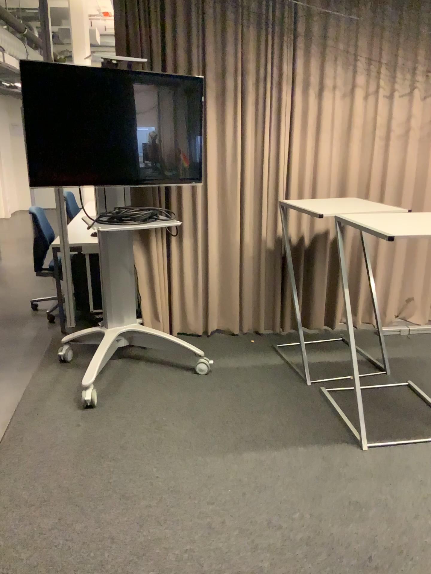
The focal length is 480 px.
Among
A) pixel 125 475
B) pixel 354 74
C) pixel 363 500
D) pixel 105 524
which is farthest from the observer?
pixel 354 74

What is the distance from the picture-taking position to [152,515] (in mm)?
1970

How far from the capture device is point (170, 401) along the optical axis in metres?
2.84

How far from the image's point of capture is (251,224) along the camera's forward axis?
11.8 feet

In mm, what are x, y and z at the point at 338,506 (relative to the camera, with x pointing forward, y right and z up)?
(2027, 528, -960)

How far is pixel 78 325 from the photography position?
12.7ft

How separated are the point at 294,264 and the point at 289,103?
116 cm

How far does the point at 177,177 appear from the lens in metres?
3.07

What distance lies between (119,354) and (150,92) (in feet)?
5.82

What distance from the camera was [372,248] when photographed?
3719 mm

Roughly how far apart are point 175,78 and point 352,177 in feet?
4.89

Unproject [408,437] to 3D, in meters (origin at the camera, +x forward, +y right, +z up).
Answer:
(2.49, 1.01, -0.82)

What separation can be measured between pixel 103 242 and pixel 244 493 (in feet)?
6.12

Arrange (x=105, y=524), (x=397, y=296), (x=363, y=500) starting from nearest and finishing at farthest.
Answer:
(x=105, y=524) → (x=363, y=500) → (x=397, y=296)

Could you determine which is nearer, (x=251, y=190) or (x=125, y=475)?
(x=125, y=475)

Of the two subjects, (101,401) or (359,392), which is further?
(101,401)

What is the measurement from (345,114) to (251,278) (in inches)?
54.1

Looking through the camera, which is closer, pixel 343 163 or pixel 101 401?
pixel 101 401

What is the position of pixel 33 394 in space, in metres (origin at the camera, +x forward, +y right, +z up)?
(2.89, -1.10, -0.69)

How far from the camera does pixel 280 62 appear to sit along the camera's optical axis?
3.25 metres

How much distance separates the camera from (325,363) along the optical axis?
3.30m

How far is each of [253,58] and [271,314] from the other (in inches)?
74.2

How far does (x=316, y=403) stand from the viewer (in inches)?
111
